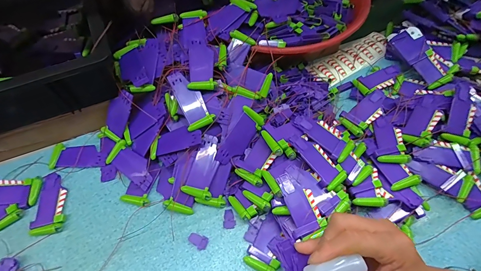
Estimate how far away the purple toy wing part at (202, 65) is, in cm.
40.6
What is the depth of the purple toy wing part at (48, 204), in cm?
39.4
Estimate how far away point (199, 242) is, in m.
0.365
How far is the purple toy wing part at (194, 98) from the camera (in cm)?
39.7
